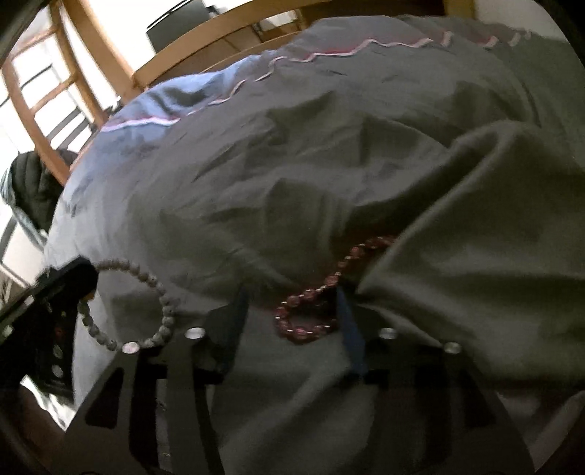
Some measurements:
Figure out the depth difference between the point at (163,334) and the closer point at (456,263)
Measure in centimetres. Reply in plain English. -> Estimated 3.5 centimetres.
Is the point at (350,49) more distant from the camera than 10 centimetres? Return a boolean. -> True
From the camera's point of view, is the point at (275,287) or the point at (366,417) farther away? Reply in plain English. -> The point at (275,287) is further away.
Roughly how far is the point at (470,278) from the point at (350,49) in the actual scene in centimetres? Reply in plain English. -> Looks like 30.1 centimetres.
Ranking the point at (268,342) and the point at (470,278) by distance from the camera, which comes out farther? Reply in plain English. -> The point at (268,342).
